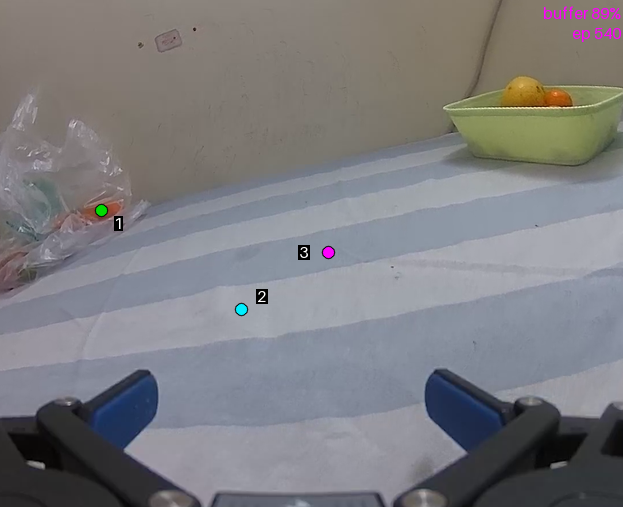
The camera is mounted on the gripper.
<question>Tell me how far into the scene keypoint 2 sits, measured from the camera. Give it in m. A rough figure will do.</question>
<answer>0.26 metres</answer>
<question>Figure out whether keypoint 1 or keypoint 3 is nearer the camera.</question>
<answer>keypoint 3</answer>
